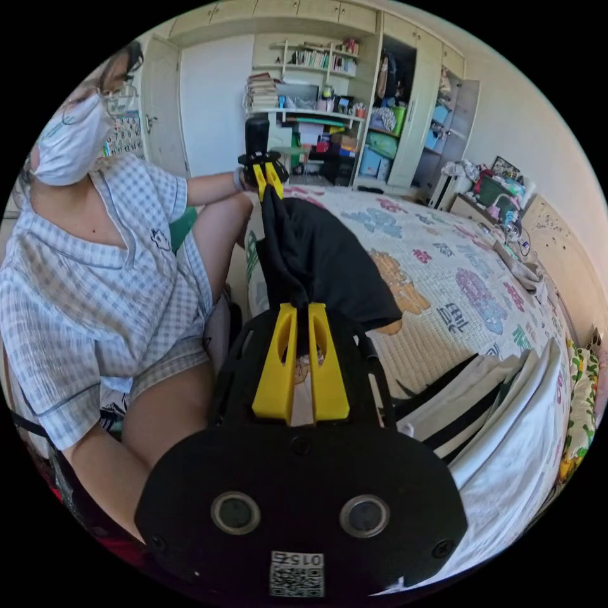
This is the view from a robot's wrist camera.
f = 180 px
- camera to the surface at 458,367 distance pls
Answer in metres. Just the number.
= 0.232
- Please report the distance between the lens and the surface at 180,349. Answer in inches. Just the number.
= 14.3
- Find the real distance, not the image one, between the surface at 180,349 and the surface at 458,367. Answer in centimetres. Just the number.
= 58.2
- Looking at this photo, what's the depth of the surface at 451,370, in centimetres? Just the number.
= 23.3
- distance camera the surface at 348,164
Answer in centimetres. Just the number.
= 188.7
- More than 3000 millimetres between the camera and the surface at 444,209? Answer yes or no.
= No.
